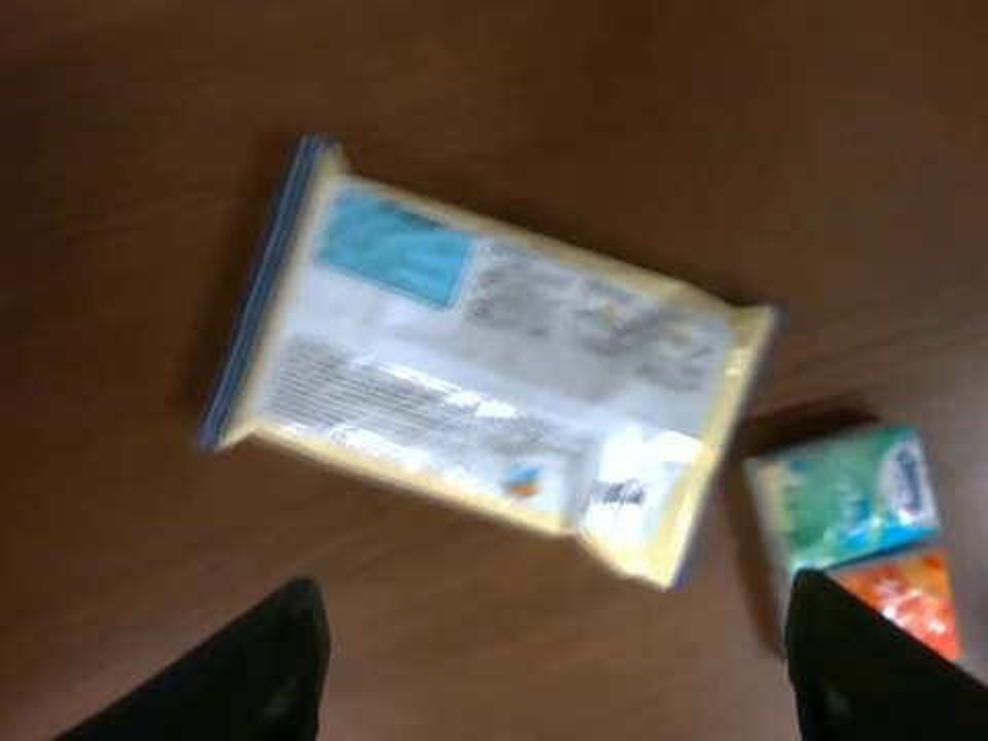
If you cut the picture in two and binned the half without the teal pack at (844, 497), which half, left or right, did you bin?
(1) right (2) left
2
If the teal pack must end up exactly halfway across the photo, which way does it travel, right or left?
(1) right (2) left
2
